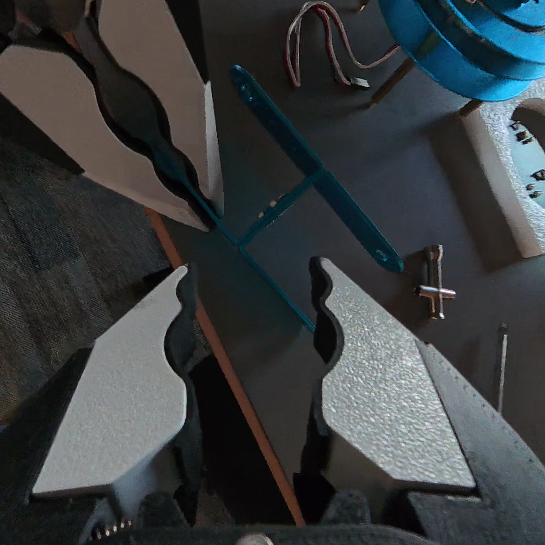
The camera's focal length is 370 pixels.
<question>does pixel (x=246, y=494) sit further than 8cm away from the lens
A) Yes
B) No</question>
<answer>A</answer>
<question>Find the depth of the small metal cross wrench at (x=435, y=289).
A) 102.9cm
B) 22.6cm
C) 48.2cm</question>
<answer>B</answer>
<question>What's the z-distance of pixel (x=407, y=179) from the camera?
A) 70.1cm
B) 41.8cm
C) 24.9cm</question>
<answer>C</answer>
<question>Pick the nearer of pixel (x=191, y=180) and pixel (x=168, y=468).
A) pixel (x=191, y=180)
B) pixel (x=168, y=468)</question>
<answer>B</answer>
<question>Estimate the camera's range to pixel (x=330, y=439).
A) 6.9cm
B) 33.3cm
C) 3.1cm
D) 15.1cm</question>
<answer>A</answer>
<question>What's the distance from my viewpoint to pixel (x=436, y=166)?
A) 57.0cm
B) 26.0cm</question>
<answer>B</answer>
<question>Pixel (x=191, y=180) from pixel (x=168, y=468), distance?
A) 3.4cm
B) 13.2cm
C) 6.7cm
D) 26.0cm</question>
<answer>B</answer>
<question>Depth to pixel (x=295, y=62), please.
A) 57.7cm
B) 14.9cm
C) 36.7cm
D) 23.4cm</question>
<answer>D</answer>
